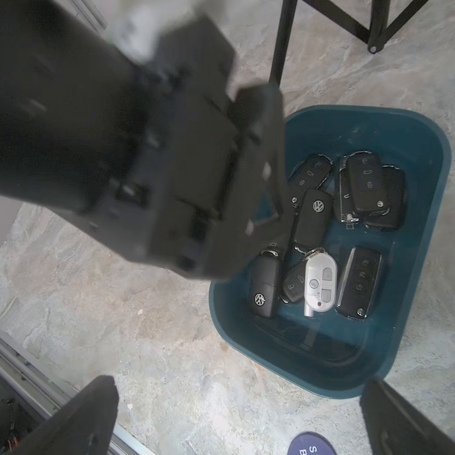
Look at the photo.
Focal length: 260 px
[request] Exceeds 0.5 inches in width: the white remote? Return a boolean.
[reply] true
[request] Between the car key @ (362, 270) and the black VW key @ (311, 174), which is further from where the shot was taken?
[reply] the black VW key
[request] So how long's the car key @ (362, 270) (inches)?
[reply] approximately 2.6 inches
